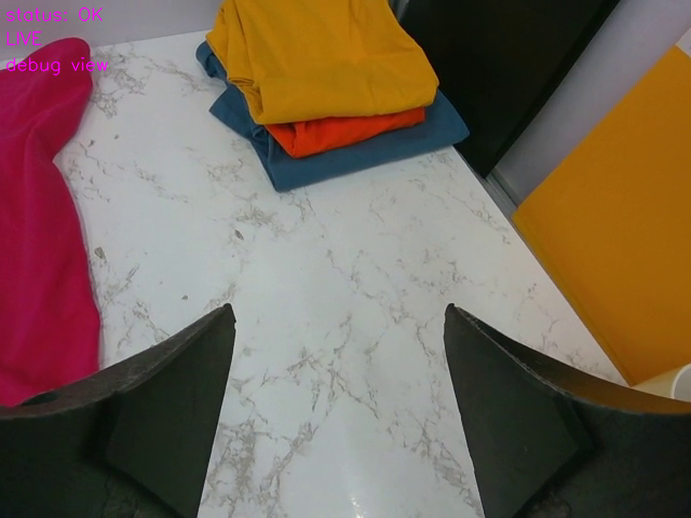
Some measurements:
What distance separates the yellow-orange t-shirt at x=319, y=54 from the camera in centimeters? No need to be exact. 47
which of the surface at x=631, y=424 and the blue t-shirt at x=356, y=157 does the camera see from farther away blue t-shirt at x=356, y=157
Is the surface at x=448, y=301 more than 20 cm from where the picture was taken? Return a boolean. true
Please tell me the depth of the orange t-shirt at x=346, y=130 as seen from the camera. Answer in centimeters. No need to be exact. 44
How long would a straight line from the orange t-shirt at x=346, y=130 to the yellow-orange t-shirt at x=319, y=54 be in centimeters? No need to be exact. 10
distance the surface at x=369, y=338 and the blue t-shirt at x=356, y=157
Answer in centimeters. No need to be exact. 20
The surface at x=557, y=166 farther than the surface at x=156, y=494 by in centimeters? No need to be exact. 34
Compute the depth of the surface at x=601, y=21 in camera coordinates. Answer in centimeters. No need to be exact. 36
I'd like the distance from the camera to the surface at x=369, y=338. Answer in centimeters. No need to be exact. 38
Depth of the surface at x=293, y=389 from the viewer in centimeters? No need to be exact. 35
